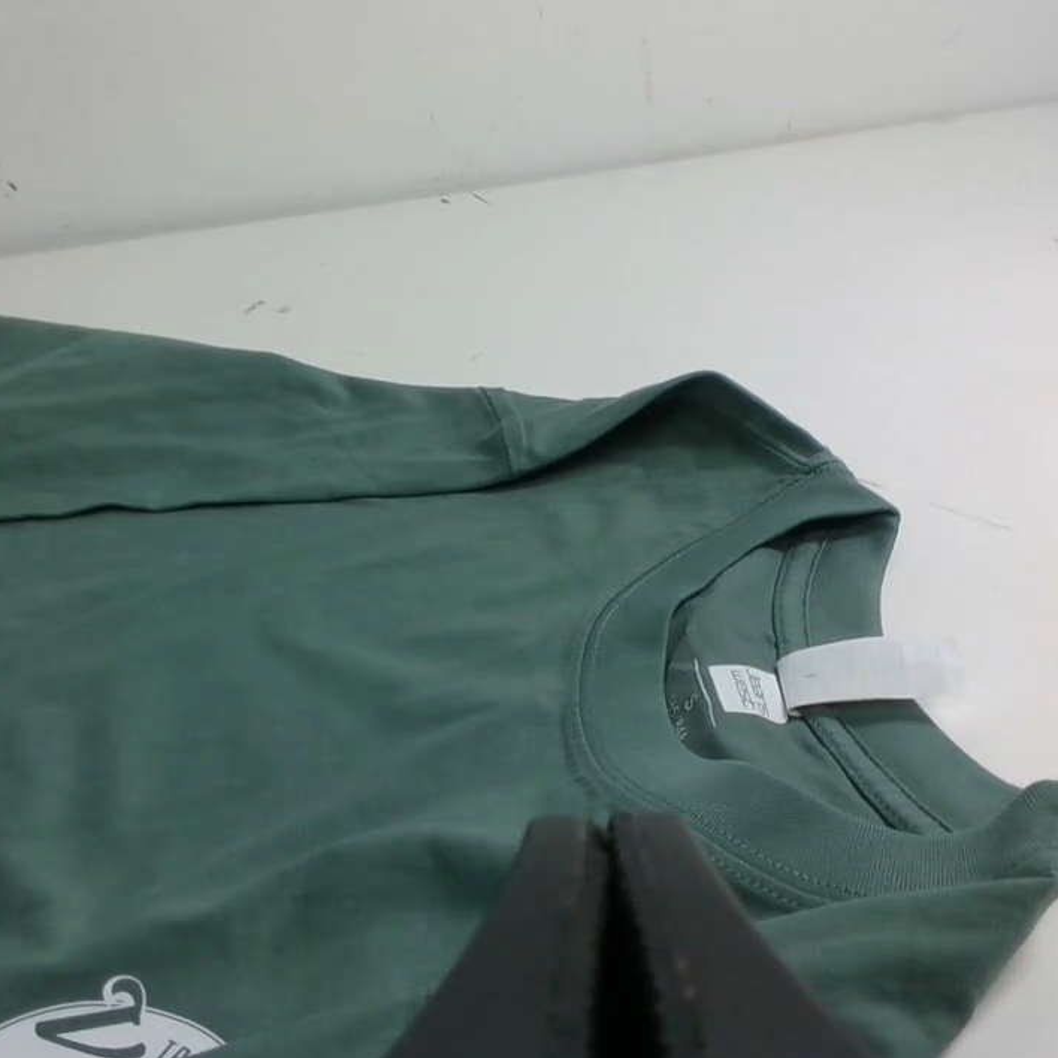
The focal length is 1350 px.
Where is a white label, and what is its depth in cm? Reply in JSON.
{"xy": [857, 670], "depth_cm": 35.2}
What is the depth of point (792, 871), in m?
0.299
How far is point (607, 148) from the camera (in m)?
0.752
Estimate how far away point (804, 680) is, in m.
0.353
